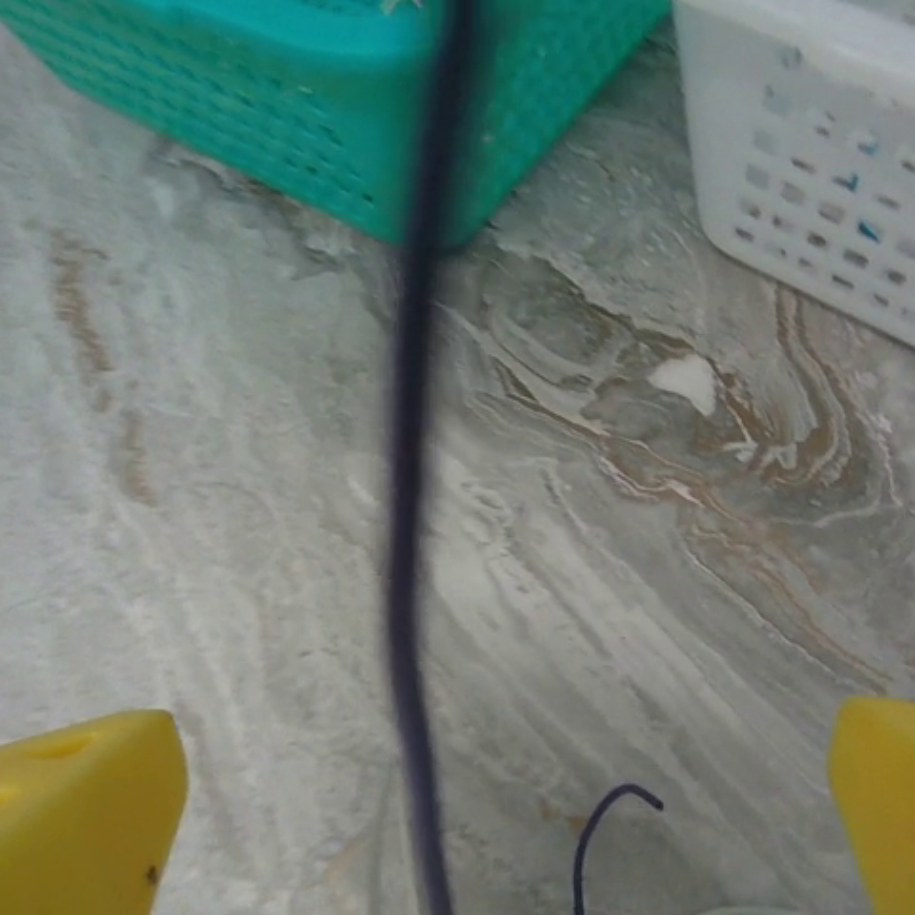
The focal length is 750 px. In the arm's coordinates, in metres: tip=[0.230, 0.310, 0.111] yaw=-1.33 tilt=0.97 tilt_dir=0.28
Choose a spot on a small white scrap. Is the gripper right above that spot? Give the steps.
Small white scrap: pixel (689, 376)
Spot straight below the gripper: (530, 810)
Offset right in the image ≈ 0.053 m
Offset up in the image ≈ 0.119 m
Image right, in the arm's axes = (cos(yaw), sin(yaw)) = (cos(-1.33), sin(-1.33)) = (0.238, -0.971)
Image up, in the arm's axes = (-sin(yaw), cos(yaw)) = (0.971, 0.238)
Move = offset right × image right + offset up × image up = 0.053 × (0.238, -0.971) + 0.119 × (0.971, 0.238) = (0.128, -0.023) m
Target = tip + move = (0.230, 0.310) + (0.128, -0.023) = (0.358, 0.287) m
Distance to move = √(0.128² + (-0.023)²) = 0.130 m
Lined up (within 0.02 m)? 0.130 ≥ 0.02, so no
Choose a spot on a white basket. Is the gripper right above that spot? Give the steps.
White basket: pixel (900, 153)
Spot straight below the gripper: (530, 810)
Offset right in the image ≈ 0.085 m
Offset up in the image ≈ 0.116 m
Image right, in the arm's axes = (cos(yaw), sin(yaw)) = (cos(-1.33), sin(-1.33)) = (0.238, -0.971)
Image up, in the arm's axes = (-sin(yaw), cos(yaw)) = (0.971, 0.238)
Move = offset right × image right + offset up × image up = 0.085 × (0.238, -0.971) + 0.116 × (0.971, 0.238) = (0.133, -0.055) m
Target = tip + move = (0.230, 0.310) + (0.133, -0.055) = (0.363, 0.255) m
Distance to move = √(0.133² + (-0.055)²) = 0.144 m
Lined up (within 0.02 m)? 0.144 ≥ 0.02, so no
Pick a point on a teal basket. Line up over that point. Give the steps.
Teal basket: pixel (225, 94)
Spot straight below the gripper: (530, 810)
Offset right in the image ≈ -0.078 m
Offset up in the image ≈ 0.178 m
Image right, in the arm's axes = (cos(yaw), sin(yaw)) = (cos(-1.33), sin(-1.33)) = (0.238, -0.971)
Image up, in the arm's axes = (-sin(yaw), cos(yaw)) = (0.971, 0.238)
Move = offset right × image right + offset up × image up = -0.078 × (0.238, -0.971) + 0.178 × (0.971, 0.238) = (0.154, 0.118) m
Target = tip + move = (0.230, 0.310) + (0.154, 0.118) = (0.384, 0.428) m
Distance to move = √(0.154² + 0.118²) = 0.194 m
Lined up to begin with (within 0.02 m)? 0.194 ≥ 0.02, so no
